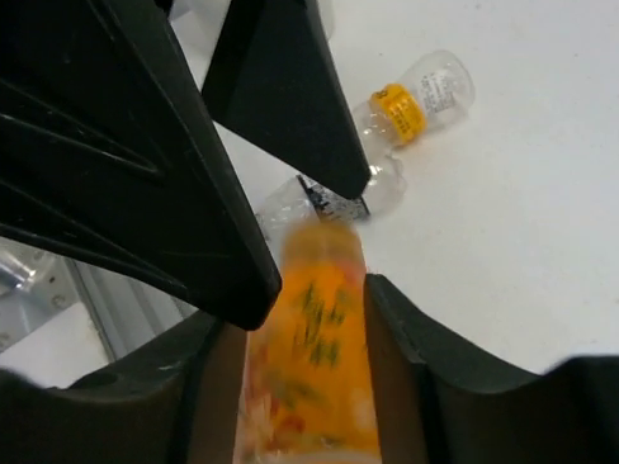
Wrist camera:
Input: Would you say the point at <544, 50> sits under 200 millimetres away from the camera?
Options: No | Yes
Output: No
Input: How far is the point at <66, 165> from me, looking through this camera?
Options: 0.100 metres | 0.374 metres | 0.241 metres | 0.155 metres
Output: 0.100 metres
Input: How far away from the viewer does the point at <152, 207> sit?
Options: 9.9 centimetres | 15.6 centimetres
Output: 9.9 centimetres
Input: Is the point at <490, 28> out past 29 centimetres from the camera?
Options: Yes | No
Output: Yes
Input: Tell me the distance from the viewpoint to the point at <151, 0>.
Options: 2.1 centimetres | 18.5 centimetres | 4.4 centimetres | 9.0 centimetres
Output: 9.0 centimetres
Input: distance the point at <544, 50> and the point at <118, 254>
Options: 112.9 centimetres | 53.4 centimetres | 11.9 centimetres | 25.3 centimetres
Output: 53.4 centimetres
